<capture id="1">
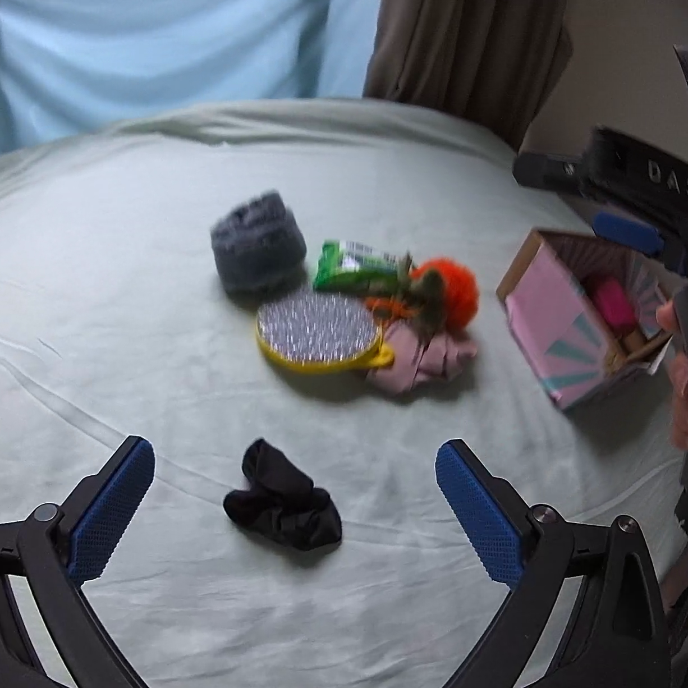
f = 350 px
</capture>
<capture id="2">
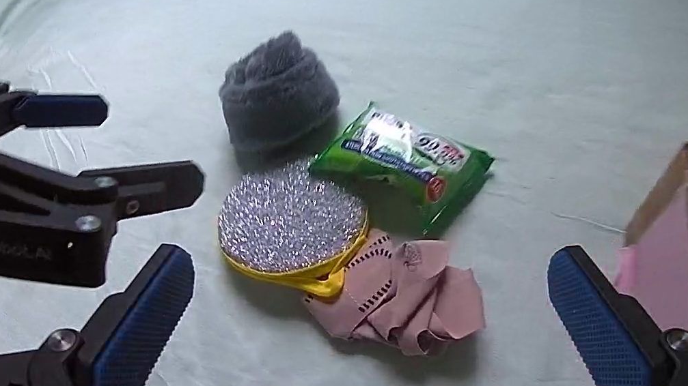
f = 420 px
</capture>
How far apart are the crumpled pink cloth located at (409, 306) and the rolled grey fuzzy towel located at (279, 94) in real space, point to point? 0.163 m
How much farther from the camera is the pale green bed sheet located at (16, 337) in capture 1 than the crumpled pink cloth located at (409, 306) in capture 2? 0.044 m
